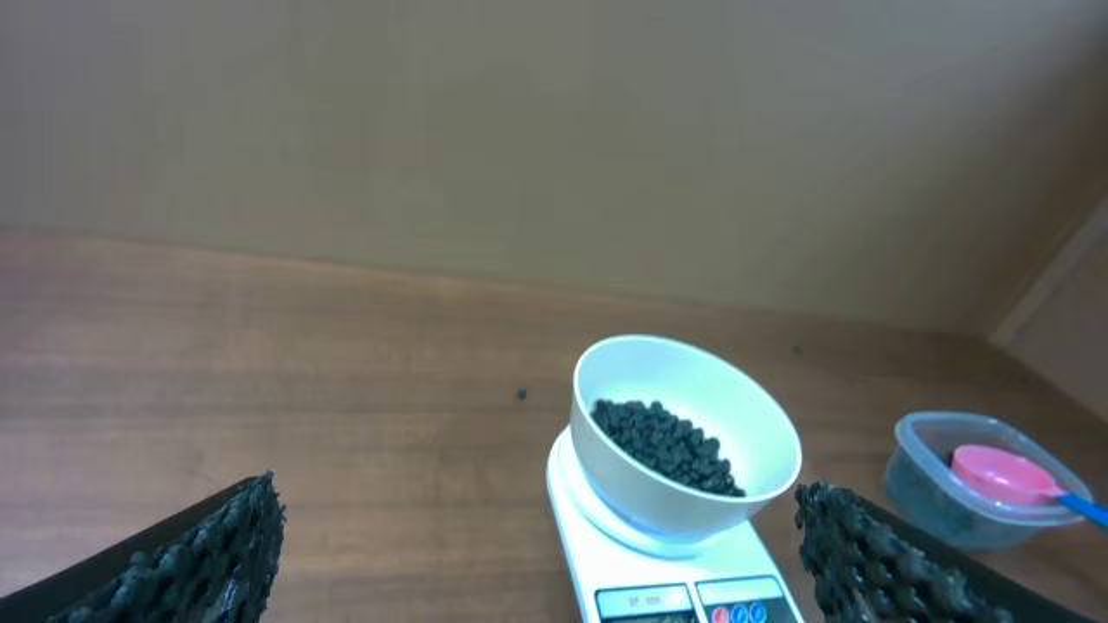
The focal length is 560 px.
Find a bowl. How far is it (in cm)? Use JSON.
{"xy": [648, 369], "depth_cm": 46.9}
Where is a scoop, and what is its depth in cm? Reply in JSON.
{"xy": [998, 473], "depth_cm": 51.5}
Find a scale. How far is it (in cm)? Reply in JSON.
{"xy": [651, 578], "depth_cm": 36.4}
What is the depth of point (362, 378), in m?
0.484
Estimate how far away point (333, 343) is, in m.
0.512
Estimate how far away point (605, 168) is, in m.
0.641
